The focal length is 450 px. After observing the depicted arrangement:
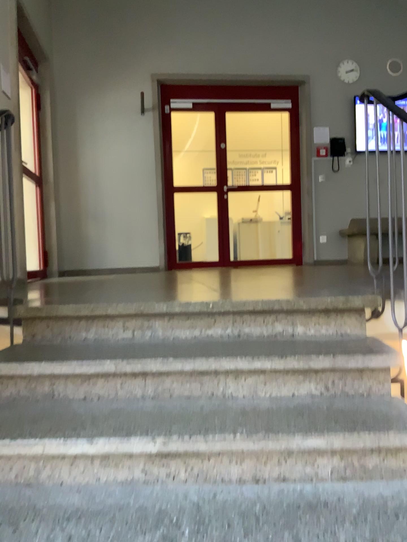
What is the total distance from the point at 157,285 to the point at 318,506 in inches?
66.1

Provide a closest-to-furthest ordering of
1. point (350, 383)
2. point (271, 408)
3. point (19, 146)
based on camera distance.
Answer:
point (271, 408) < point (350, 383) < point (19, 146)

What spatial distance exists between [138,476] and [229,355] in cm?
57

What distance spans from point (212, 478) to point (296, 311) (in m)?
0.85

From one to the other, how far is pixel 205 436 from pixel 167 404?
238 millimetres

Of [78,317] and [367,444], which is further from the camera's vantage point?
[78,317]

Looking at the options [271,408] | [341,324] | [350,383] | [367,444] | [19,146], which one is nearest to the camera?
[367,444]

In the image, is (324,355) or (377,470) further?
(324,355)

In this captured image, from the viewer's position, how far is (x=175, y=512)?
1241 millimetres

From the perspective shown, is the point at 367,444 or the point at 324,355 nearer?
the point at 367,444

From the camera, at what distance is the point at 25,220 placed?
7.50 feet

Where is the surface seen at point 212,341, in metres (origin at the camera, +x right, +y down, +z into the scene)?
(0.04, 0.33, 1.95)

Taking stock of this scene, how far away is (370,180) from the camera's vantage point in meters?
1.99

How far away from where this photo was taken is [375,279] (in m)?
2.11

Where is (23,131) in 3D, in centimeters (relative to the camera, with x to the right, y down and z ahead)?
(-132, -99, 336)

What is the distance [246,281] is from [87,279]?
111 centimetres

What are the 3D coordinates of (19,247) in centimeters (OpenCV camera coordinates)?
(-90, -9, 224)

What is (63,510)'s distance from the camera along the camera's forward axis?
4.17ft

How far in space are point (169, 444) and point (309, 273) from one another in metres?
1.41

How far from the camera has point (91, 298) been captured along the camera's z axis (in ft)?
7.31

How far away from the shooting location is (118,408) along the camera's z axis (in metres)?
1.60

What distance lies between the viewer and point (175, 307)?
6.57ft

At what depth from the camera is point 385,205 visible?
1.94 metres
